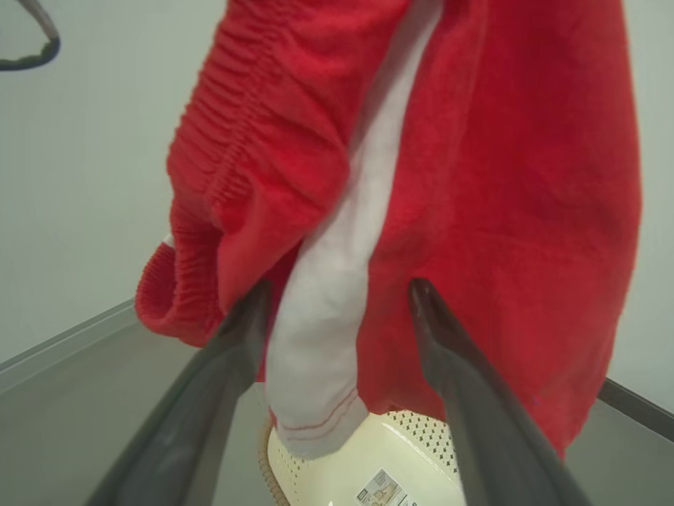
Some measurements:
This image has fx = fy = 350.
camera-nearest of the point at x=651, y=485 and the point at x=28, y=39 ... The point at x=651, y=485
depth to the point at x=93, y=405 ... 54.1cm
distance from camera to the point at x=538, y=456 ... 5.2cm
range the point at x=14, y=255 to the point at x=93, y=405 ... 27.1cm
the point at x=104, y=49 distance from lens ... 57.8cm
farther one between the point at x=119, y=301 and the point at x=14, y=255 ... The point at x=119, y=301
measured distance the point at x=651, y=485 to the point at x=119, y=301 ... 96.7cm
